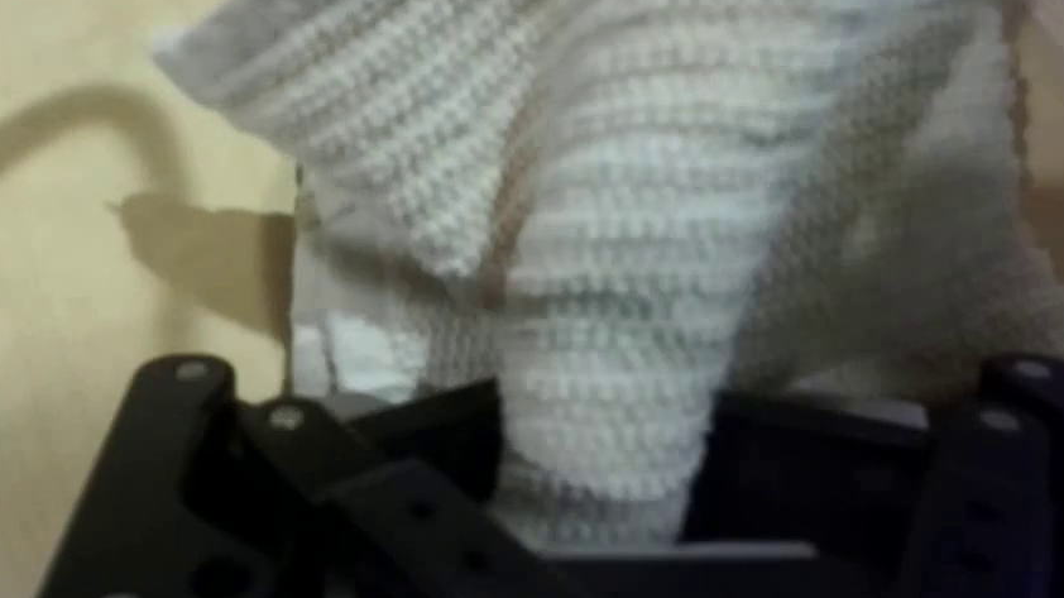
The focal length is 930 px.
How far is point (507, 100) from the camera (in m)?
0.14
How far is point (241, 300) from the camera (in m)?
0.16
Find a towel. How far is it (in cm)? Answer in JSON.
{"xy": [623, 70], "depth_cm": 12.0}
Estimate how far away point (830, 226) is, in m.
0.14
